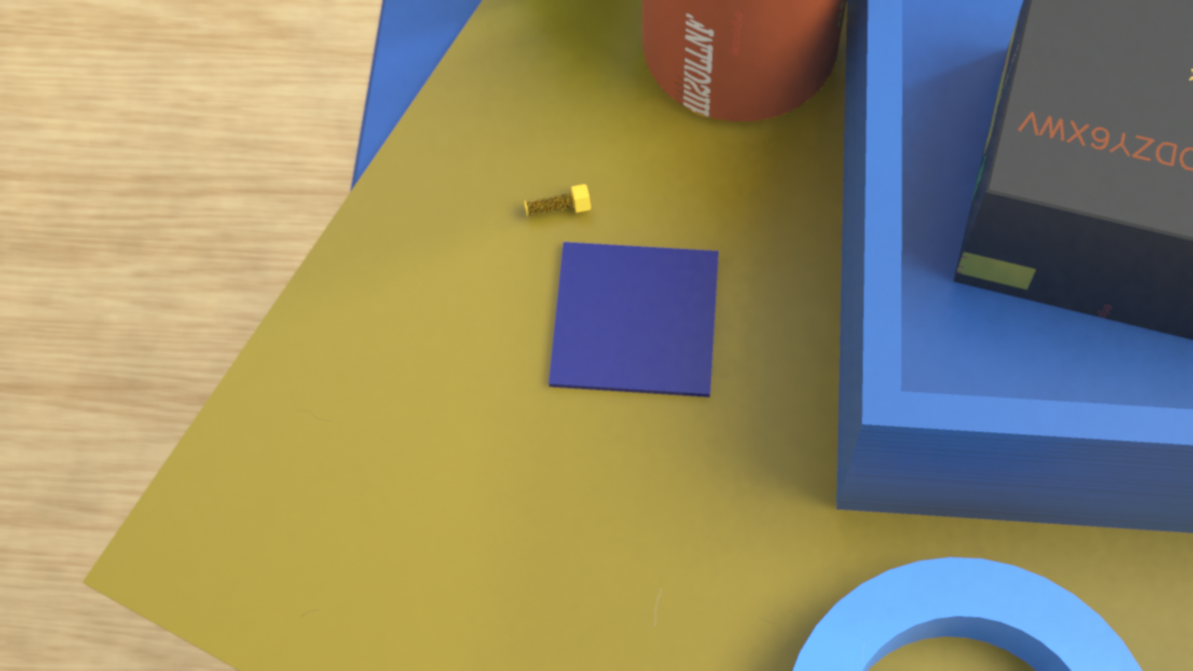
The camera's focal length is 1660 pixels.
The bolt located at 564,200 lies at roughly 598 mm from the camera.
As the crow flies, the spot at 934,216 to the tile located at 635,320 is 115 mm.
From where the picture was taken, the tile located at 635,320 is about 580 mm away.
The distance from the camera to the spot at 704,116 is 614 mm.
